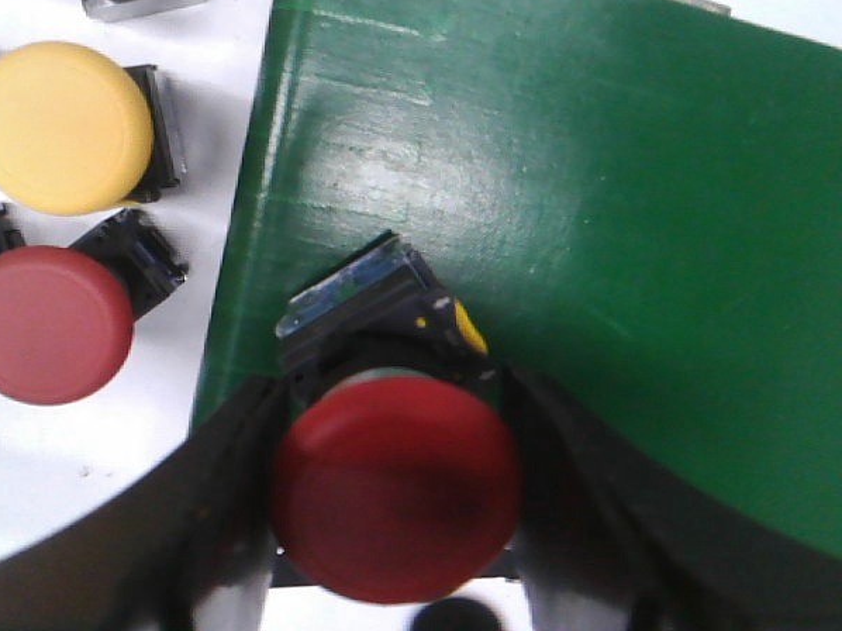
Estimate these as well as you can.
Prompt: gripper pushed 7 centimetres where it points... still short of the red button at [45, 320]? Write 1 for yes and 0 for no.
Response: 0

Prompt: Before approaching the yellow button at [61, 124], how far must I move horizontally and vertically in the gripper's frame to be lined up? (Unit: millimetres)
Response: 73 millimetres to the left, 46 millimetres up

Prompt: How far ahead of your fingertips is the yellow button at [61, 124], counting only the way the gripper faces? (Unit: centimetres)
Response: 6.2 centimetres

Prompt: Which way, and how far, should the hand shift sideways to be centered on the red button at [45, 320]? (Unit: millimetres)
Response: 79 millimetres to the left

